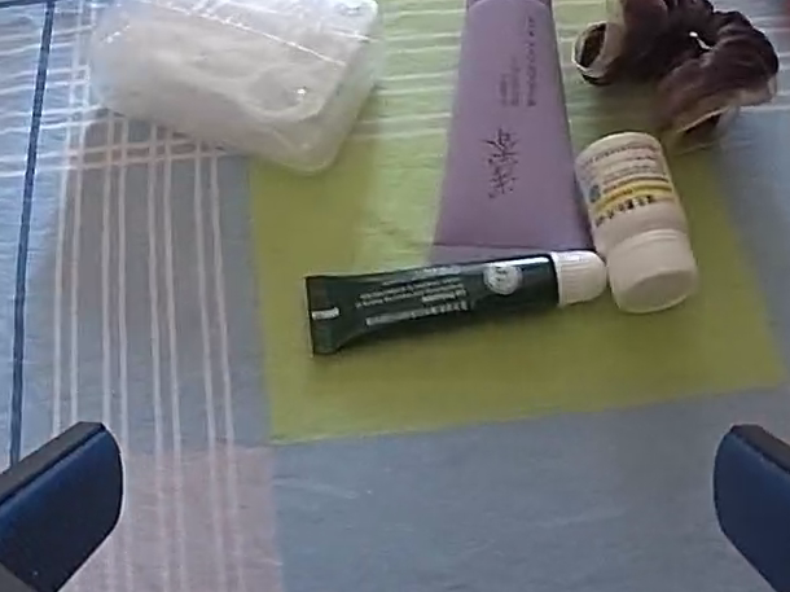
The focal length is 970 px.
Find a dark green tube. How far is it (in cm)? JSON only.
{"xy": [452, 285], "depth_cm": 26.9}
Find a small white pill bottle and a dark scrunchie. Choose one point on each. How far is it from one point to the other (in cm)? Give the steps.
Small white pill bottle: at (636, 222), depth ≈ 26.9 cm
Dark scrunchie: at (680, 52), depth ≈ 29.5 cm
Difference in the image plane ≈ 5.7 cm
Depth difference = 29.5 - 26.9 = 2.6 cm
Distance = sqrt(difference in the image plane^2 + depth difference^2) = sqrt(5.7^2 + 2.6^2) = 6.3 cm
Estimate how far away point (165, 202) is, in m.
0.295
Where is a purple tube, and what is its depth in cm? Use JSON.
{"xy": [514, 105], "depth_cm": 29.6}
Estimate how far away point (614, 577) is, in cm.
23.7
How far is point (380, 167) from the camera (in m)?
0.304
